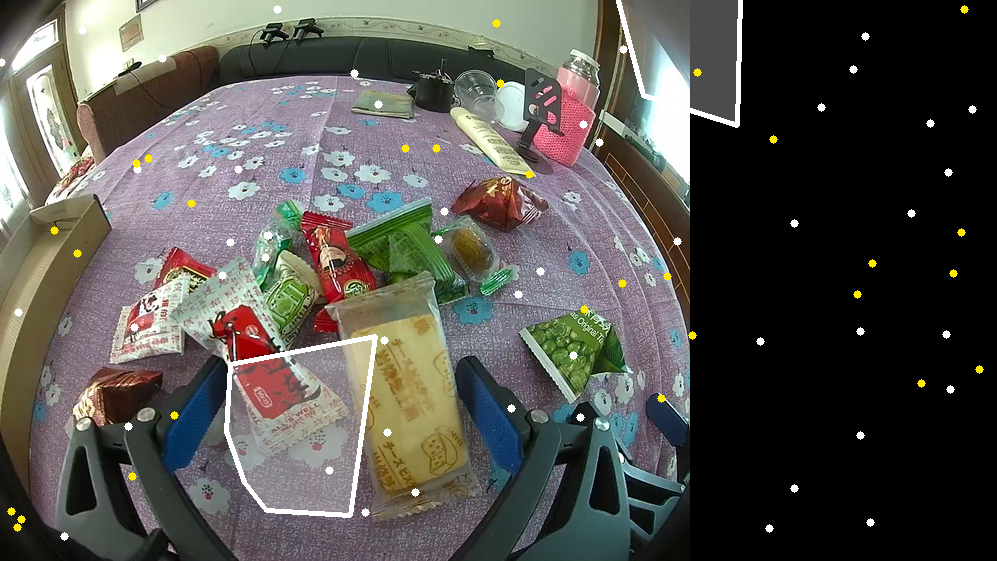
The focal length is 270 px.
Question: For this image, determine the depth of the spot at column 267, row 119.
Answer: 11.5 in.

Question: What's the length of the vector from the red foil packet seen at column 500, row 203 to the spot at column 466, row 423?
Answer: 5.5 in.

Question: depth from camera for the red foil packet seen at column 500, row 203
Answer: 6.0 in.

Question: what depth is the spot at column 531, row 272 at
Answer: 5.7 in.

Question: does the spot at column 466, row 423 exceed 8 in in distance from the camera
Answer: No.

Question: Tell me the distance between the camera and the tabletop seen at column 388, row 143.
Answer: 9.2 in.

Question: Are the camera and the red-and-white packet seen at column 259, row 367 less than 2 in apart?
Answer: No.

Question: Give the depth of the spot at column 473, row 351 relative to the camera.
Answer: 4.6 in.

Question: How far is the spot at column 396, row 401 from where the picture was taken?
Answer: 3.3 in.

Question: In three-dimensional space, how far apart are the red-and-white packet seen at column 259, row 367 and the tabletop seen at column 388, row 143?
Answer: 9.3 in.

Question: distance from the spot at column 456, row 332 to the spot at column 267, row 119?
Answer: 13.1 in.

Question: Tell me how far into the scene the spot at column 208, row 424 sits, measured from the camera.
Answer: 3.1 in.

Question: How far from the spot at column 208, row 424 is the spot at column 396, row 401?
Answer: 2.8 in.

